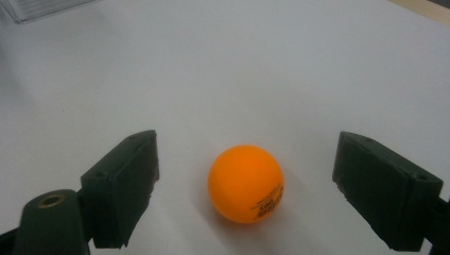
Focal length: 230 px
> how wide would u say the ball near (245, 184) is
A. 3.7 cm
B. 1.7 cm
A
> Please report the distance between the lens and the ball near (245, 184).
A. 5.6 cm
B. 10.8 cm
B
